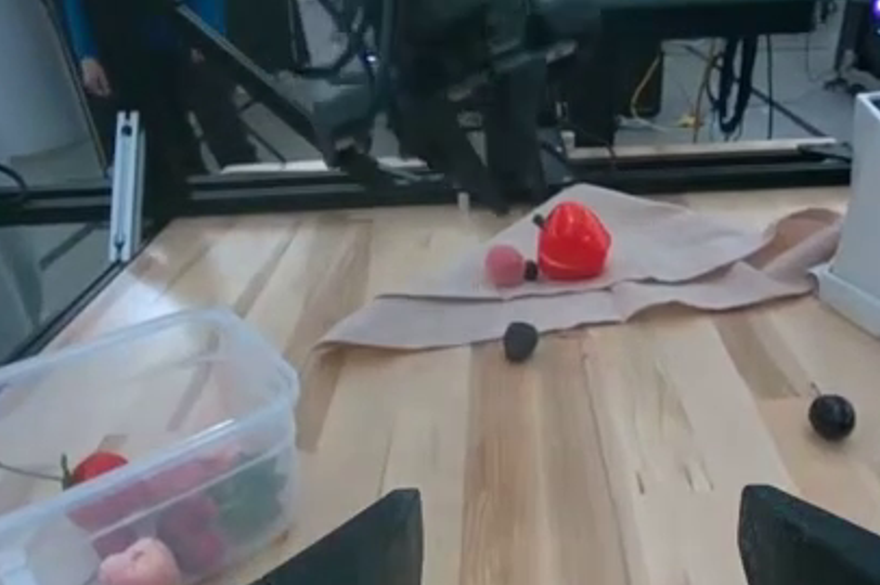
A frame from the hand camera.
If the pink fruit @ (x=139, y=573) switched sides relative to the gripper, would it end up on the camera's left?

No

Making a two-panel strip of the small dark berry @ (x=829, y=412) and the pink fruit @ (x=139, y=573) arranged as they are in the photo, which panel goes on the left, the small dark berry @ (x=829, y=412) or the pink fruit @ (x=139, y=573)?

The pink fruit

